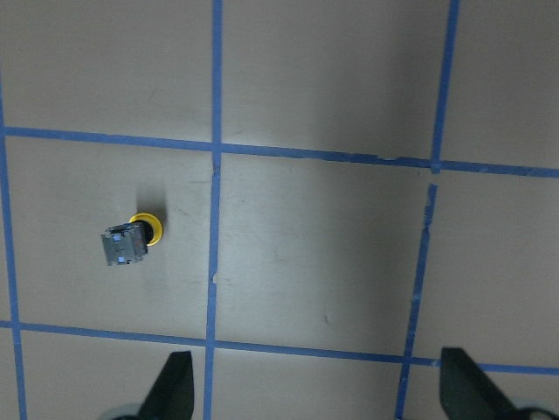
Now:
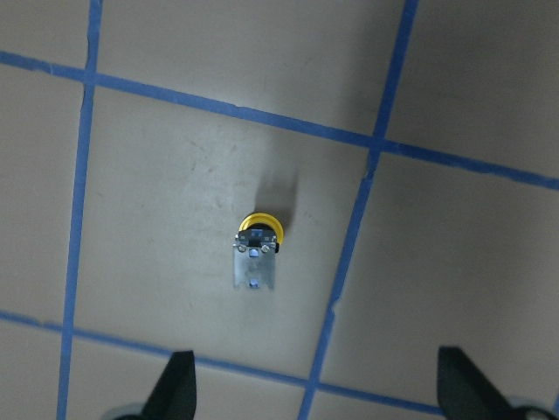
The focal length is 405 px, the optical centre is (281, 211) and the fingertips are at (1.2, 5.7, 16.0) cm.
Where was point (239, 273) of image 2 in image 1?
[109, 254]
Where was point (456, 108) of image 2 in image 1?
[269, 112]
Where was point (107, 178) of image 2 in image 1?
[25, 203]
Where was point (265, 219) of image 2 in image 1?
[145, 216]
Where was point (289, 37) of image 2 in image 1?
[135, 80]
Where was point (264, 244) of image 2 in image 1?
[125, 231]
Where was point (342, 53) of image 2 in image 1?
[176, 85]
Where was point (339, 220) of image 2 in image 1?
[202, 210]
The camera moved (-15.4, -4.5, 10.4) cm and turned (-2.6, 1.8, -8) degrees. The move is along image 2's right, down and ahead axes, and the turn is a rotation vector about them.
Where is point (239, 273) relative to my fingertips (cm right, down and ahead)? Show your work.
In image 1: (109, 254)
Lens distortion: small
Without the rotation = (109, 254) rotated by (2.6, -1.8, 8) degrees = (91, 211)
Disparity in x = 91 - 239 = -148 px
Pixels from centre = 91 - 281 = -190 px
Depth = (focal length * move right - pixels from centre * move ahead) / disparity = (405 * (-15.4) - (-190) * 10.4) / (-148) = (-6237 - (-1976)) / (-148) = -4261 / (-148) = 28.8 cm
Right of the camera = (x - centre x) * depth / focal length = (239 - 281) * 28.8 / 405 = -3.0 cm
Down from the camera = (y - centre y) * depth / focal length = (273 - 211) * 28.8 / 405 = 4.4 cm
From the fingertips = (right, down, depth) - fingertips = (-3.0, 4.4, 28.8) - (1.2, 5.7, 16.0) = (-4.2, -1.3, 12.8) cm
Between the fingers? no
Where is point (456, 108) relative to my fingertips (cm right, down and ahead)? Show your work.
In image 1: (269, 112)
Lens distortion: small
Without the rotation = (269, 112) rotated by (2.6, -1.8, 8) degrees = (271, 91)
Disparity in x = 271 - 456 = -185 px
Pixels from centre = 271 - 281 = -10 px
Depth = (focal length * move right - pixels from centre * move ahead) / disparity = (405 * (-15.4) - (-10) * 10.4) / (-185) = (-6237 - (-104)) / (-185) = -6133 / (-185) = 33.2 cm
Right of the camera = (x - centre x) * depth / focal length = (456 - 281) * 33.2 / 405 = 14.3 cm
Down from the camera = (y - centre y) * depth / focal length = (108 - 211) * 33.2 / 405 = -8.4 cm
From the fingertips = (right, down, depth) - fingertips = (14.3, -8.4, 33.2) - (1.2, 5.7, 16.0) = (13.1, -14.1, 17.2) cm
Between the fingers? no
